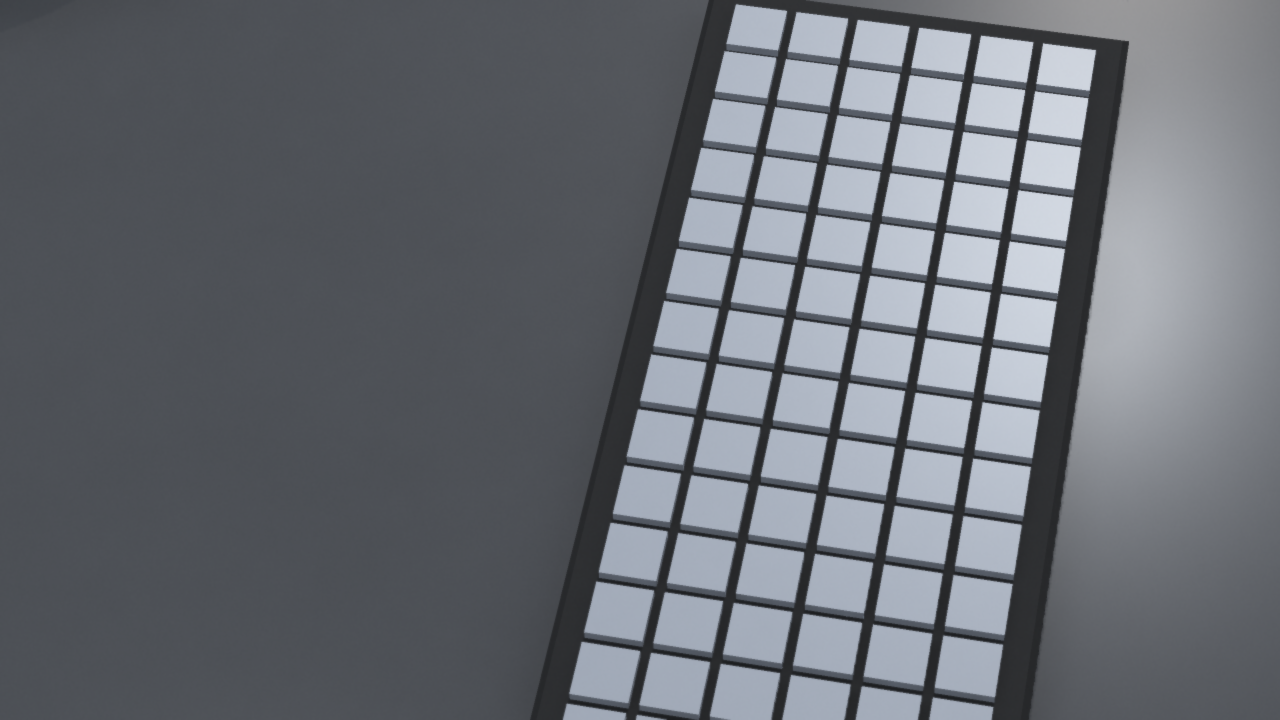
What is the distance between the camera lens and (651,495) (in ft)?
2.834

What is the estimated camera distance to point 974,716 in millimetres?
821

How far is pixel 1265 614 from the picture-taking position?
0.854 meters

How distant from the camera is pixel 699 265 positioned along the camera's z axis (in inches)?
35.74

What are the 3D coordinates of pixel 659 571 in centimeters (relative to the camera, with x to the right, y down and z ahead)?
(0.5, 5.8, 85.2)

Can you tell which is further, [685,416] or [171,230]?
[171,230]

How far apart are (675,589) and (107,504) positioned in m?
0.167

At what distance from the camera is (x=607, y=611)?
2.768ft

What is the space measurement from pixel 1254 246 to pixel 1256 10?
0.302 feet

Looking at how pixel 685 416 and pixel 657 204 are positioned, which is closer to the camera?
pixel 685 416

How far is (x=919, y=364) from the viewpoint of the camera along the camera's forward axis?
88.9 centimetres

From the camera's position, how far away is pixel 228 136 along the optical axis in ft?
3.162

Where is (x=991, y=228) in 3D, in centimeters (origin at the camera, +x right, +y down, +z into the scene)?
(10.3, -3.8, 91.1)

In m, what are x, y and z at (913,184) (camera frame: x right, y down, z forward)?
(0.081, -0.052, 0.921)

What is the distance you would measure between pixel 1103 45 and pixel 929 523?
7.16 inches

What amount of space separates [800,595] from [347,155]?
0.214 meters

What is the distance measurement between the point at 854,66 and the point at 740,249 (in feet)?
0.253

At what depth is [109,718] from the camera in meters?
0.850

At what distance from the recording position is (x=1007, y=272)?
35.51 inches

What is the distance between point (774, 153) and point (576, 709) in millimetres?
195
